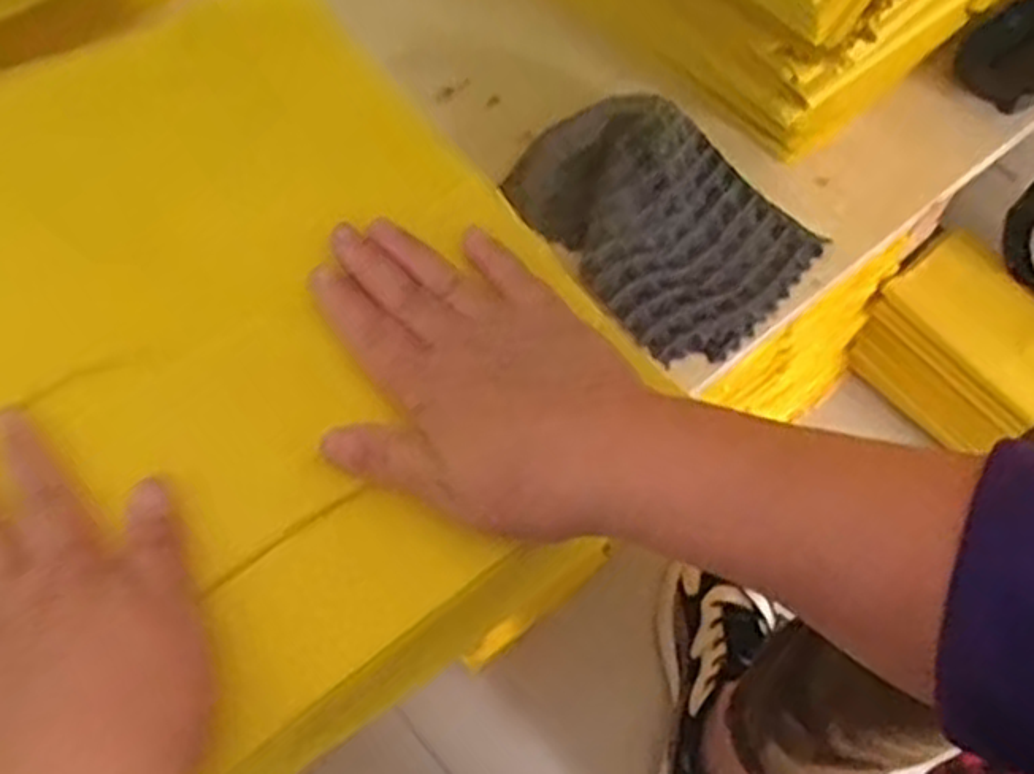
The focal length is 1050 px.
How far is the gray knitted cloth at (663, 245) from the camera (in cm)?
52.0
